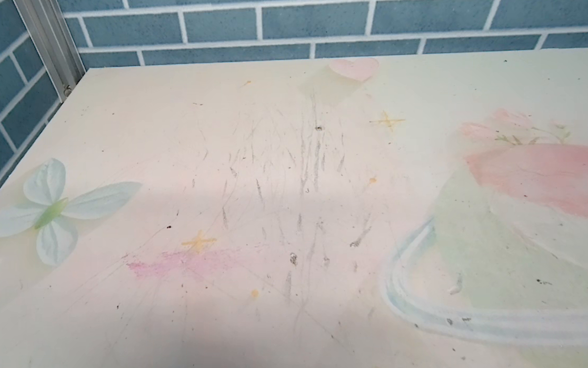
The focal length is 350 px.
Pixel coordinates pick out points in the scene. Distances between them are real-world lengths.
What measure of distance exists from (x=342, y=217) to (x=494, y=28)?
0.306m

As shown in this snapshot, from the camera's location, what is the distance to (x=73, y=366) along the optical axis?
0.176 metres

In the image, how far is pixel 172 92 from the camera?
362 millimetres

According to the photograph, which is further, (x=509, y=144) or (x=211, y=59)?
(x=211, y=59)

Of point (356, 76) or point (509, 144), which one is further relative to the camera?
point (356, 76)

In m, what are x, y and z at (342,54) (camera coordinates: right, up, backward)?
(0.053, 0.142, -0.439)

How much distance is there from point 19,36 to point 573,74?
568 millimetres

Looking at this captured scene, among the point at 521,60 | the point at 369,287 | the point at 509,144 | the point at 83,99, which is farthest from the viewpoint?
the point at 521,60

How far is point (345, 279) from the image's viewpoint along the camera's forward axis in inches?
8.72

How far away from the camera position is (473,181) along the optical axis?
28.1 cm

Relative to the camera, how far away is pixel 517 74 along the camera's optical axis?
15.04 inches

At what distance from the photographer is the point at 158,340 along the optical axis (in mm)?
189

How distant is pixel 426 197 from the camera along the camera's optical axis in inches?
10.59

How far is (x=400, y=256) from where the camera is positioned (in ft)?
0.769

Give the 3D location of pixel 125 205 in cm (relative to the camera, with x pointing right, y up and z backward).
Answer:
(-13.2, -1.6, -25.7)

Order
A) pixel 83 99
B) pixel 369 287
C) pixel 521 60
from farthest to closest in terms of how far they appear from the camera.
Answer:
pixel 521 60
pixel 83 99
pixel 369 287

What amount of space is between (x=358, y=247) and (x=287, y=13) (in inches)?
10.99

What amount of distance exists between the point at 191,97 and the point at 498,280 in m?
0.293

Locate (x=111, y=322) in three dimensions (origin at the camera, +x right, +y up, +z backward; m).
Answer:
(-0.109, -0.077, -0.194)

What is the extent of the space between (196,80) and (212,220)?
187mm

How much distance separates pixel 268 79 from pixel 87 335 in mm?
279

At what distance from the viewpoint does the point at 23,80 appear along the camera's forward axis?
0.363 meters

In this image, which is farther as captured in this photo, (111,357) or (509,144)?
(509,144)
